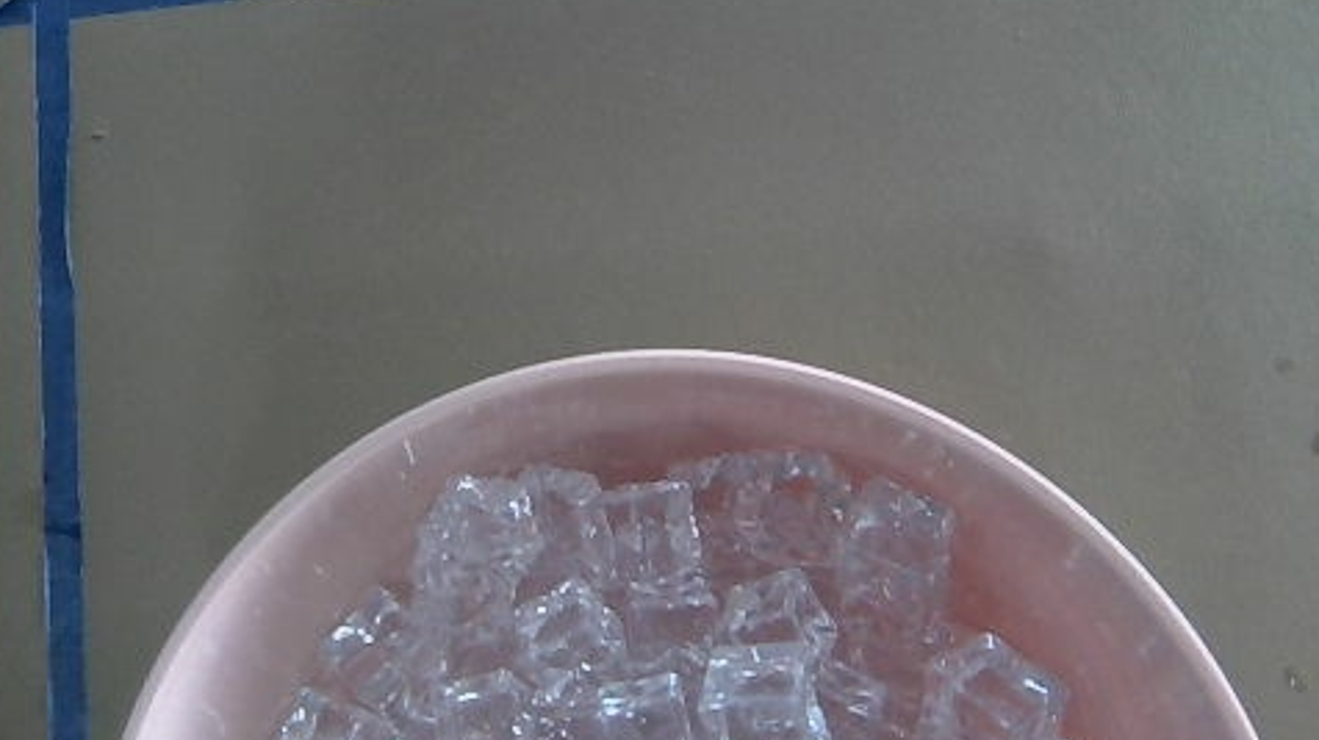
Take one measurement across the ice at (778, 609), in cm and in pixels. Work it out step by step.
True span ≈ 2.3 cm
Edge pixels: (727, 599), (833, 621)
Span in pixels = √((833 - 727)² + (621 - 599)²) = 108 px
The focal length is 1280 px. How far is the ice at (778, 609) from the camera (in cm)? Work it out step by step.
Depth = focal length · true span / span in pixels = 1280 · 2.3 / 108 = 27.3 cm
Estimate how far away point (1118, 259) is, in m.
0.310
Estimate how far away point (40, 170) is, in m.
0.343
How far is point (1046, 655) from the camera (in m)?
0.257
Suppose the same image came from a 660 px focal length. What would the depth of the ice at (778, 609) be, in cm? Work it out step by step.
Depth = focal length · true span / span in pixels = 660 · 2.3 / 108 = 14.1 cm
